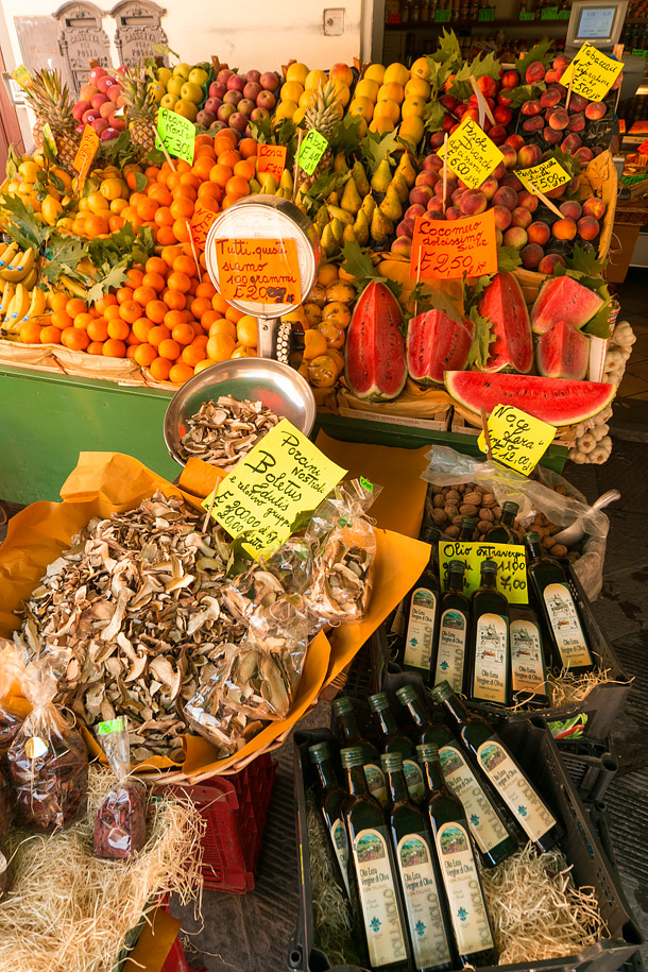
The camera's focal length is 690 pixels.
(1) How big is the watermelon slice at (530, 394) along its longest side?
[A] 60.5 cm
[B] 24.2 cm
[C] 38.3 cm
Solution: C
(2) How wide is the packaged dried mushroom bag at (47, 760), for grasping purposes?
[A] 21.3 cm
[B] 14.8 cm
[C] 30.7 cm
[D] 10.2 cm
Solution: D
(3) What's the distance between the black plastic crate at (557, 715) and the green glass bottle at (457, 866)?
[A] 61.9 cm
[B] 29.3 cm
Solution: B
(4) How much distance lies between the packaged dried mushroom bag at (47, 760) and the watermelon slice at (530, 394), point to point?
[A] 83.2 cm
[B] 124.0 cm
[C] 37.5 cm
[D] 55.8 cm
Solution: B
(5) What's the z-distance of the clear plastic bag at (530, 504) from the camera?
[A] 141.8 cm
[B] 43.2 cm
[C] 78.2 cm
Solution: A
